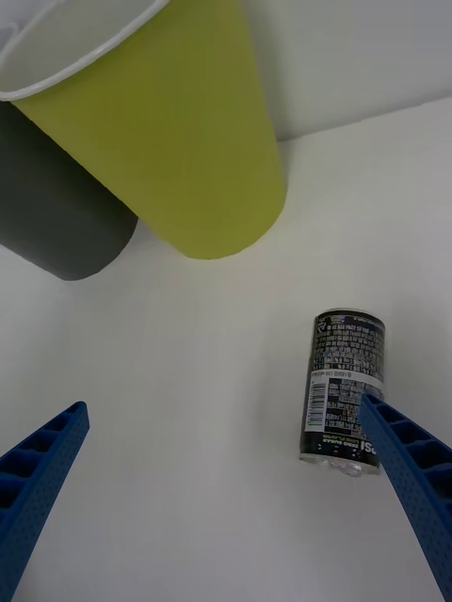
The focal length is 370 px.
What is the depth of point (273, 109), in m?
0.440
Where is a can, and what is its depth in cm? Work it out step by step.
Position in the image: (346, 391)
Edge pixels: (306, 389), (382, 394)
Apparent size = √((382 − 306)² + (394 − 389)²) = 76 px
True size ≈ 4.9 cm
Depth = focal length × true size ÷ apparent size = 370 × 4.9 ÷ 76 = 23.9 cm
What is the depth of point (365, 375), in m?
0.242
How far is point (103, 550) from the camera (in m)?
0.305
